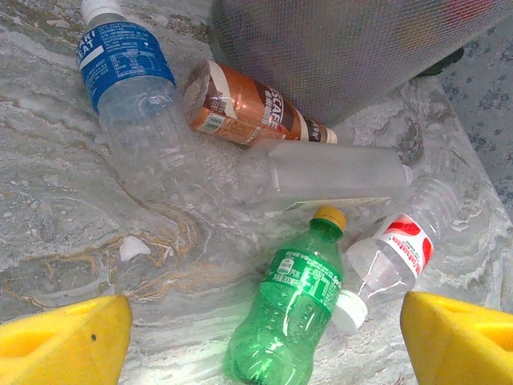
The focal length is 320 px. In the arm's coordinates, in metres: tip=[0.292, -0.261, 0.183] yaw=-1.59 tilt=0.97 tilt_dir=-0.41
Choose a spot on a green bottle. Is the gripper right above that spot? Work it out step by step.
Green bottle: at (292, 314)
Going straight down, the gripper lands at: (154, 324)
Offset right in the picture: about 0.084 m
Offset up in the picture: about 0.007 m
Picture right, in the arm's axes = (cos(yaw), sin(yaw)) = (cos(-1.59), sin(-1.59)) = (-0.019, -1.000)
Picture up, in the arm's axes = (-sin(yaw), cos(yaw)) = (1.000, -0.019)
Move = offset right * picture right + offset up * picture up = 0.084 * (-0.019, -1.000) + 0.007 * (1.000, -0.019) = (0.005, -0.084) m
Target = tip + move = (0.292, -0.261) + (0.005, -0.084) = (0.297, -0.345) m
Distance to move = sqrt(0.005^2 + (-0.084)^2) = 0.084 m
Lined up (within 0.02 m)? 0.084 >= 0.02, so no
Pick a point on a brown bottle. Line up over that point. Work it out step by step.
Brown bottle: at (240, 103)
Going straight down, the gripper lands at: (154, 324)
Offset right in the picture: about 0.035 m
Offset up in the picture: about 0.166 m
Picture right, in the arm's axes = (cos(yaw), sin(yaw)) = (cos(-1.59), sin(-1.59)) = (-0.019, -1.000)
Picture up, in the arm's axes = (-sin(yaw), cos(yaw)) = (1.000, -0.019)
Move = offset right * picture right + offset up * picture up = 0.035 * (-0.019, -1.000) + 0.166 * (1.000, -0.019) = (0.165, -0.038) m
Target = tip + move = (0.292, -0.261) + (0.165, -0.038) = (0.457, -0.299) m
Distance to move = sqrt(0.165^2 + (-0.038)^2) = 0.169 m
Already lined up (within 0.02 m)? 0.169 >= 0.02, so no
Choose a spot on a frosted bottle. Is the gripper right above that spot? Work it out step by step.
Frosted bottle: at (329, 172)
Going straight down, the gripper lands at: (154, 324)
Offset right in the picture: about 0.126 m
Offset up in the picture: about 0.126 m
Picture right, in the arm's axes = (cos(yaw), sin(yaw)) = (cos(-1.59), sin(-1.59)) = (-0.019, -1.000)
Picture up, in the arm's axes = (-sin(yaw), cos(yaw)) = (1.000, -0.019)
Move = offset right * picture right + offset up * picture up = 0.126 * (-0.019, -1.000) + 0.126 * (1.000, -0.019) = (0.124, -0.128) m
Target = tip + move = (0.292, -0.261) + (0.124, -0.128) = (0.416, -0.389) m
Distance to move = sqrt(0.124^2 + (-0.128)^2) = 0.178 m
Lined up (within 0.02 m)? 0.178 >= 0.02, so no
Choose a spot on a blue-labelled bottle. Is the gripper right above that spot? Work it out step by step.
Blue-labelled bottle: at (128, 64)
Going straight down, the gripper lands at: (154, 324)
Offset right in the picture: about -0.052 m
Offset up in the picture: about 0.163 m
Picture right, in the arm's axes = (cos(yaw), sin(yaw)) = (cos(-1.59), sin(-1.59)) = (-0.019, -1.000)
Picture up, in the arm's axes = (-sin(yaw), cos(yaw)) = (1.000, -0.019)
Move = offset right * picture right + offset up * picture up = -0.052 * (-0.019, -1.000) + 0.163 * (1.000, -0.019) = (0.164, 0.049) m
Target = tip + move = (0.292, -0.261) + (0.164, 0.049) = (0.456, -0.212) m
Distance to move = sqrt(0.164^2 + 0.049^2) = 0.171 m
Lined up (within 0.02 m)? 0.171 >= 0.02, so no
